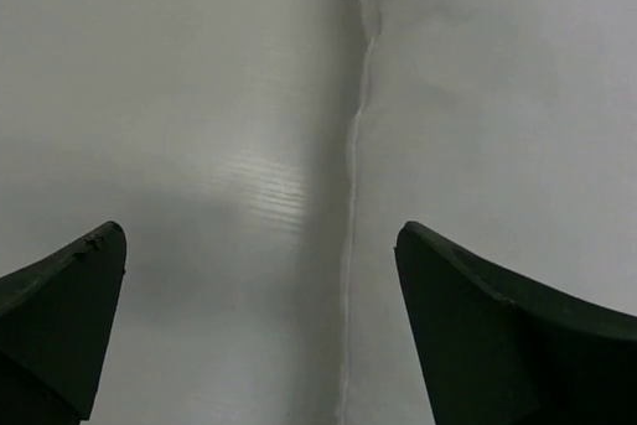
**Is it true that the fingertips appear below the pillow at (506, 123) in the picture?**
Yes

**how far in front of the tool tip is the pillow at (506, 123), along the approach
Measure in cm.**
7

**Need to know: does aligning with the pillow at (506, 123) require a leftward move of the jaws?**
No

